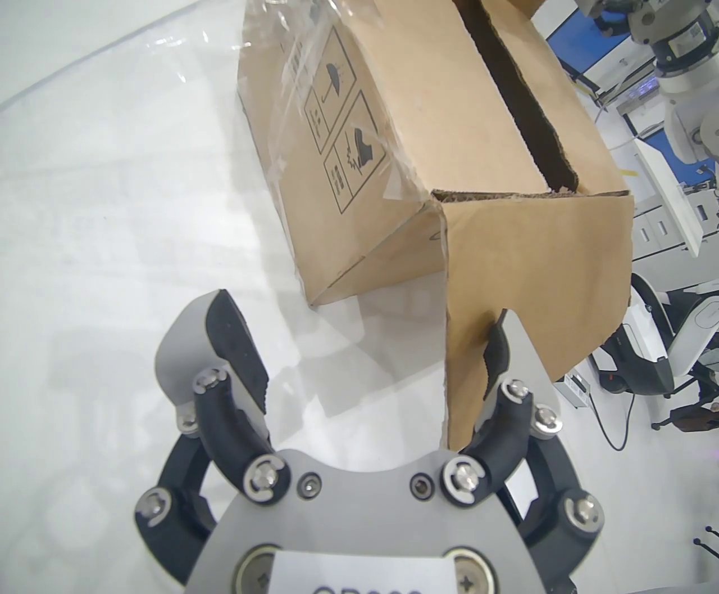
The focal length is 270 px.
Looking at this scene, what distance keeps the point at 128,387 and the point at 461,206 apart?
217 mm

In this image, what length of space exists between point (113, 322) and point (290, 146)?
0.553ft

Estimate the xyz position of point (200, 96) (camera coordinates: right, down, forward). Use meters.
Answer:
(-0.153, -0.186, 0.236)

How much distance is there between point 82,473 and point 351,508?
195mm

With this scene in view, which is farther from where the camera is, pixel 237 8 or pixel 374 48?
pixel 237 8

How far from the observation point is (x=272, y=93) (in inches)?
7.61

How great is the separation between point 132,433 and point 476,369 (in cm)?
20.6

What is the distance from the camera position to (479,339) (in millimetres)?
120

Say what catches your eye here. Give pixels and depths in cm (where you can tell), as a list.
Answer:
- brown cardboard box (405, 111): 11.0 cm
- dark slit (521, 108)

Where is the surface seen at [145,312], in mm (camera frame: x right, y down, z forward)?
(-151, 10, 178)

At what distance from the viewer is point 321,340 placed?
0.760ft

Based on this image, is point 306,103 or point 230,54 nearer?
point 306,103

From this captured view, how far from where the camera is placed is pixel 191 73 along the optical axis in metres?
0.238

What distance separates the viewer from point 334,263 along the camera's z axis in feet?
0.578

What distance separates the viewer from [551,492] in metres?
0.066

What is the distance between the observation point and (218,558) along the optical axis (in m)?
0.047

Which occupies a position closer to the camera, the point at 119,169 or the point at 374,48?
the point at 374,48

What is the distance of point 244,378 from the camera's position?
9.3cm
